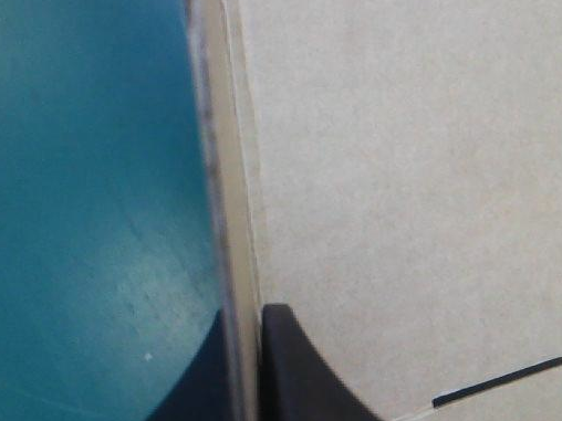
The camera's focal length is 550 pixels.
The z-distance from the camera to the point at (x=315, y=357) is 4 in.
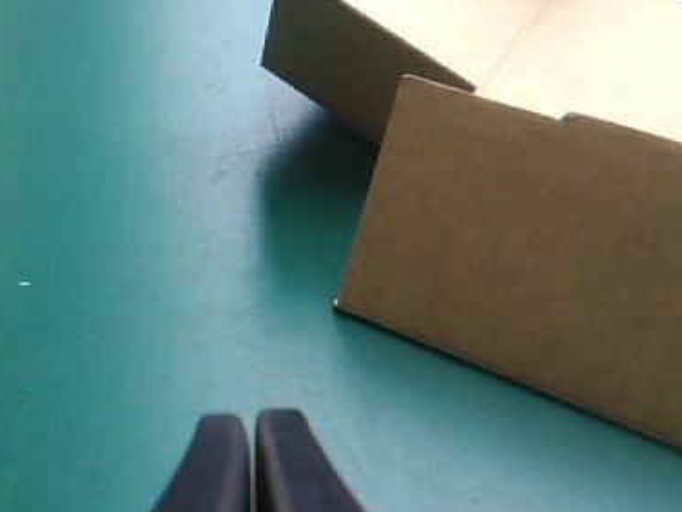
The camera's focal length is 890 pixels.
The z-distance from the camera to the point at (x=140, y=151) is 18 in.
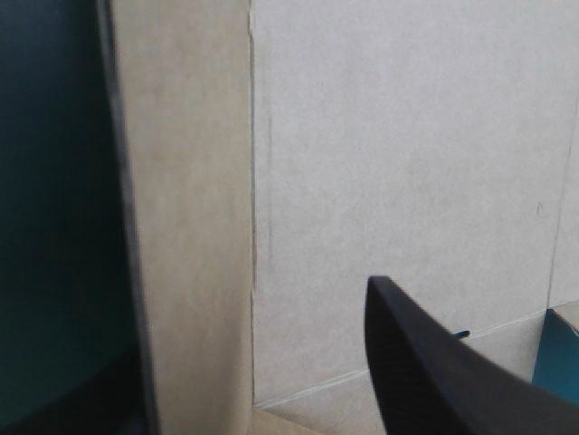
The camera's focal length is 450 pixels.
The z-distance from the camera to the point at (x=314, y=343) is 8 in.
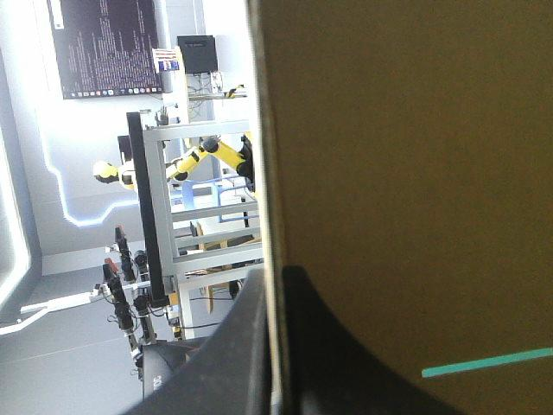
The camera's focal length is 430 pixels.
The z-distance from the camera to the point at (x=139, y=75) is 193 in.
